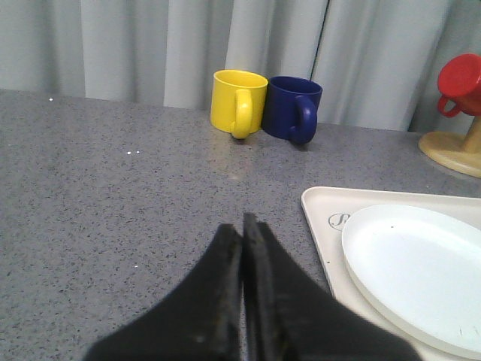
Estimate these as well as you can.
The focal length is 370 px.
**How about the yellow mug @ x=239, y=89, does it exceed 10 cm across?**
No.

